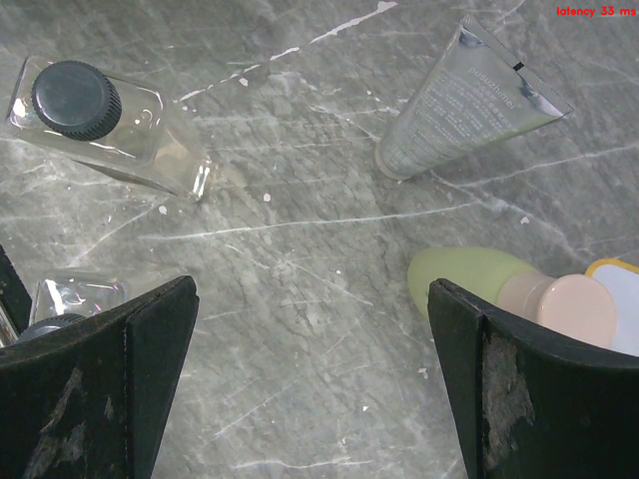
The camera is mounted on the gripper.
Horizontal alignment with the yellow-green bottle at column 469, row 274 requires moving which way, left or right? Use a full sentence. Compared with the jaws, the yellow-green bottle at column 469, row 274 is off to the right.
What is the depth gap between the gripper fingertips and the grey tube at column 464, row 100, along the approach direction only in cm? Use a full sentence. Only counting the approach direction, the grey tube at column 464, row 100 is forward of the fingertip plane by 13.2 centimetres.
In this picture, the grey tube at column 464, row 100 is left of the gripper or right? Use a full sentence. To bring the tool in line with the grey tube at column 464, row 100, nudge it right.
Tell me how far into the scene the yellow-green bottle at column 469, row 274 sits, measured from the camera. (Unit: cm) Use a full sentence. Judging by eye, the yellow-green bottle at column 469, row 274 is 27.7 centimetres from the camera.
